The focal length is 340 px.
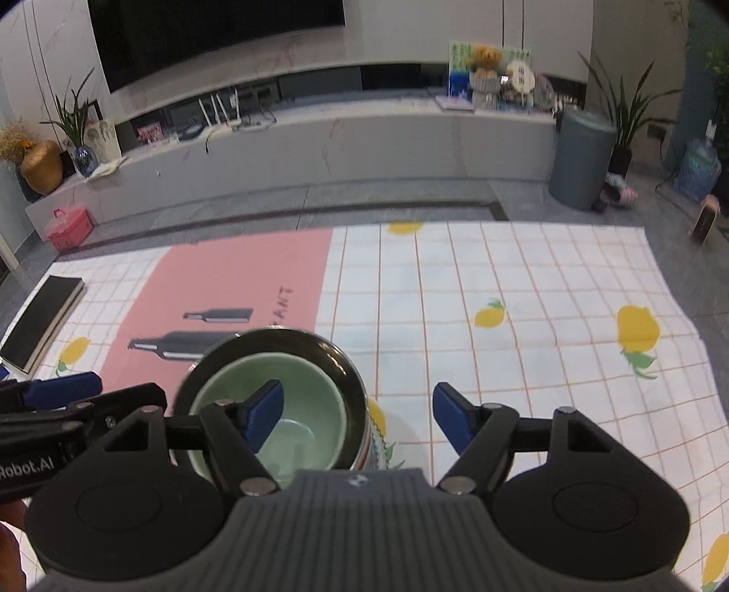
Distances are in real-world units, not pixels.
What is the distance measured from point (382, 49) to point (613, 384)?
1.545m

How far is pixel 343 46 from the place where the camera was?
119.7cm

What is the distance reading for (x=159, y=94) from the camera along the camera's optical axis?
1.289 m

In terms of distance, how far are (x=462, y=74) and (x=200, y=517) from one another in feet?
5.588

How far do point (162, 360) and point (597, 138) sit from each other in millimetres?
1490

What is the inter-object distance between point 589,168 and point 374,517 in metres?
1.514

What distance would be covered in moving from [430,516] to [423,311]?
0.345 metres

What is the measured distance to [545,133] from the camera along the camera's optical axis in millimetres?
1196

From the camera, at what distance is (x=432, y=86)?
1.379 meters

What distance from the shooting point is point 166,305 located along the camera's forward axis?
1.419 ft

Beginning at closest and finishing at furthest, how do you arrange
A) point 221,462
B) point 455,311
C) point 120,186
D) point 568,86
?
1. point 221,462
2. point 455,311
3. point 568,86
4. point 120,186

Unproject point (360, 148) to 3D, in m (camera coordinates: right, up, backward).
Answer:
(0.004, 0.671, -1.336)

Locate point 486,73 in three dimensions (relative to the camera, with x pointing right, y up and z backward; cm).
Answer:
(54.8, 101.2, -114.8)

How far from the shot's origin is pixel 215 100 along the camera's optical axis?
1.317m

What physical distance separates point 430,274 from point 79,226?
6.615 feet

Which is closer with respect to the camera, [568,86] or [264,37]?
[264,37]

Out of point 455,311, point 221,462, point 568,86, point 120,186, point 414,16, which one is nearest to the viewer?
point 221,462

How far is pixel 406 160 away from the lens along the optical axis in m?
1.368

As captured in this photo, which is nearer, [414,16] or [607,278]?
[607,278]

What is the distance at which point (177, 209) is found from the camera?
1.498m

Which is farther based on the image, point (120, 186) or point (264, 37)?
point (120, 186)

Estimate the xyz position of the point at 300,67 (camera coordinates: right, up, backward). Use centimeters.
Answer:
(-27.4, 109.9, -127.0)

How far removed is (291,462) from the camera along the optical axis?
0.209 metres
